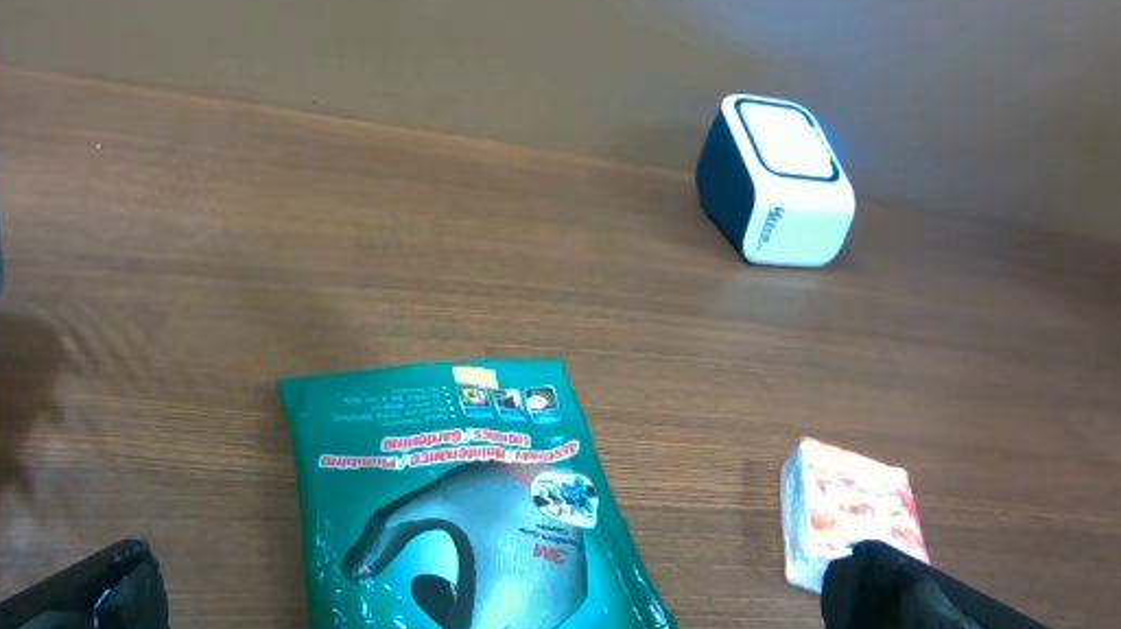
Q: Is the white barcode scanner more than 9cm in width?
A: yes
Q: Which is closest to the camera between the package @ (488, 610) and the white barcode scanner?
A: The closer one is the package.
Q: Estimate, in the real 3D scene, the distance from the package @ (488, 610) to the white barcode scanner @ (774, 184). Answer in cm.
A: About 38.2cm.
